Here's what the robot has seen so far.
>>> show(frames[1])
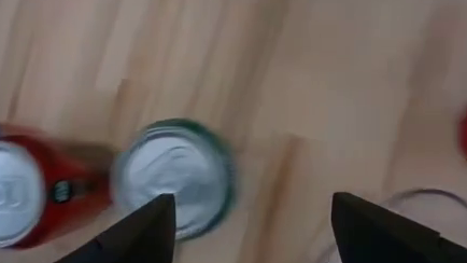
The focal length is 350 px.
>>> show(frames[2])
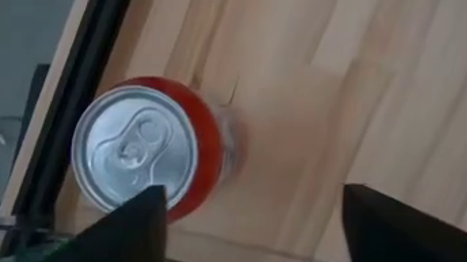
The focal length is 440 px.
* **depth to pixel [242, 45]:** 0.291 metres.
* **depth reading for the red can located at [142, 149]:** 0.174 metres.
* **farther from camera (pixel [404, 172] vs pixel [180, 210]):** Pixel [404, 172].
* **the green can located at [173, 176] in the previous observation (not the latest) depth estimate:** 0.167 metres.
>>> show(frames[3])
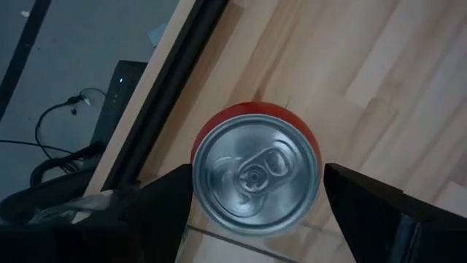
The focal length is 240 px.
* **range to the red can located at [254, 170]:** 0.101 metres.
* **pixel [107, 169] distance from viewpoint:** 0.223 metres.
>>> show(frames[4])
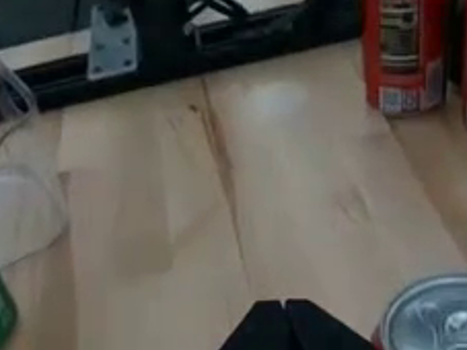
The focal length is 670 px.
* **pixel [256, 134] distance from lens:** 0.564 metres.
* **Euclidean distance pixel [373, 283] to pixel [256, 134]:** 0.196 metres.
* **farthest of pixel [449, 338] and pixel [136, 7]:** Pixel [136, 7].
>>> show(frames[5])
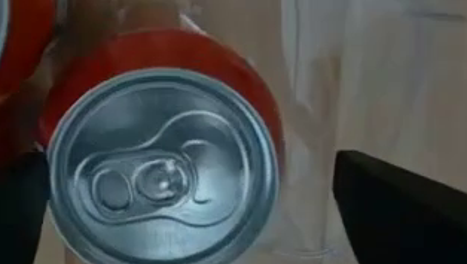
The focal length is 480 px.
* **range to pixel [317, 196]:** 0.269 metres.
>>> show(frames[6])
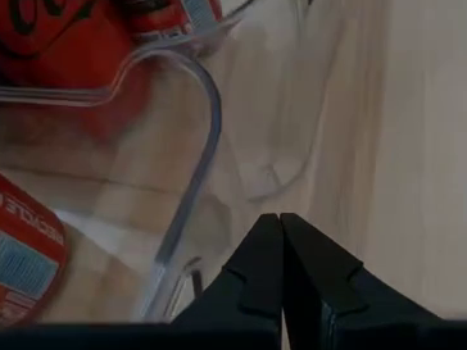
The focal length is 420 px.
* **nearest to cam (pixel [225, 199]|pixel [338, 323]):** Pixel [338, 323].
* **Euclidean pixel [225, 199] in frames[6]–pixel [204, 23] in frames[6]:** 0.111 metres.
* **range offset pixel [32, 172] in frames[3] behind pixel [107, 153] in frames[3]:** 0.958 metres.
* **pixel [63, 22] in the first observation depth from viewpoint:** 0.307 metres.
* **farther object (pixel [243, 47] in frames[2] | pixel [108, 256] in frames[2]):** Pixel [243, 47] in frames[2].
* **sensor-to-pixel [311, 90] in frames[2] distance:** 0.284 metres.
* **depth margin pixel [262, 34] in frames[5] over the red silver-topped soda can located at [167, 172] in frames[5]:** 0.122 metres.
